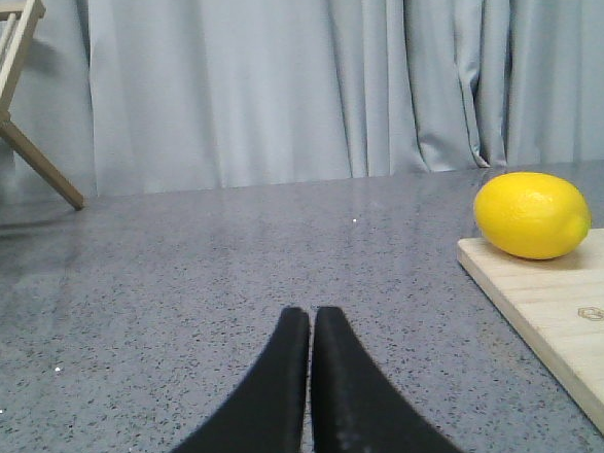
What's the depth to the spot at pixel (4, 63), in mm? Close to 585 mm.
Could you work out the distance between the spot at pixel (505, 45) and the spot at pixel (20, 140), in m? They're about 0.631 m apart.
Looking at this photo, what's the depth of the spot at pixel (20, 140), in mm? 568 mm or so.
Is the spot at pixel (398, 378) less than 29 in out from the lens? Yes.
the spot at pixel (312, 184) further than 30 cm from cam Yes.
